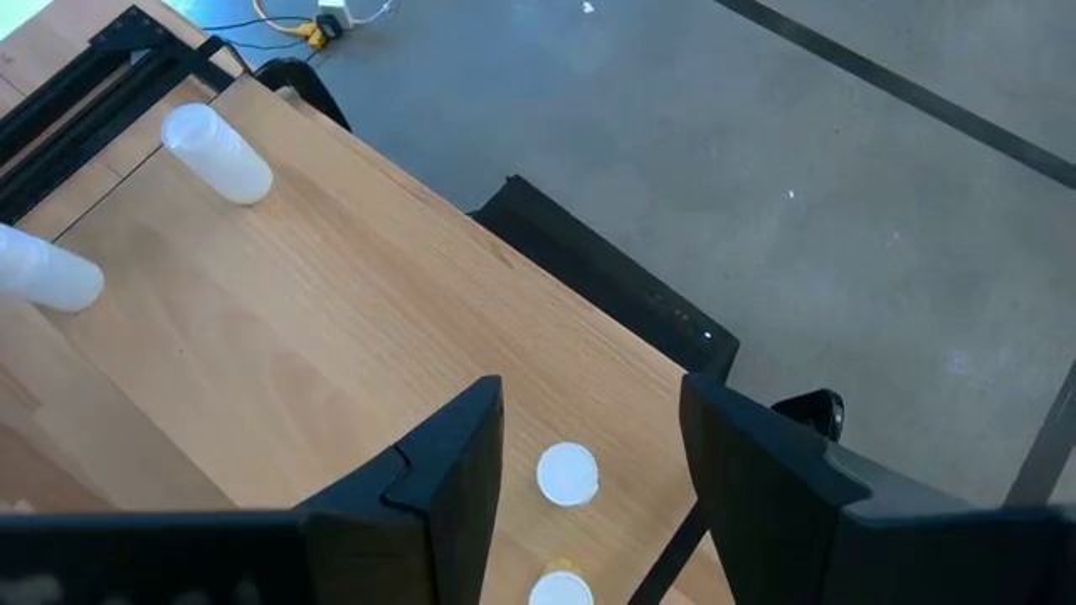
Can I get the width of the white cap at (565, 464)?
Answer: ~2.6 centimetres.
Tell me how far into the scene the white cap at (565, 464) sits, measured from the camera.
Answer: ~23.2 centimetres.
